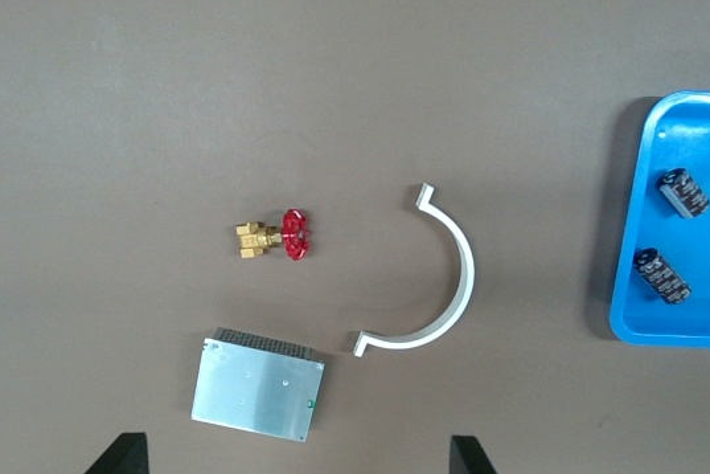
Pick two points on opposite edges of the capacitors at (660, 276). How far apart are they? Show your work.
Actual size ≈ 7.0 cm
Edge pixels: (638, 251), (682, 300)
Apparent size = √((682 - 638)² + (300 - 251)²) = 66 px
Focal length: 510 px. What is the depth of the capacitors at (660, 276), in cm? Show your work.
Depth = focal length × actual size / apparent size = 510 × 7.0 / 66 = 54.1 cm
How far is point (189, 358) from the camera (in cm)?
58.5
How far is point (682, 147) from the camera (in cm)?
53.2
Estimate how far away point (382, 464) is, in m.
0.618
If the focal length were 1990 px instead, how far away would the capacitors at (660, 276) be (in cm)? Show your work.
Depth = focal length × actual size / apparent size = 1990 × 7.0 / 66 = 211.1 cm
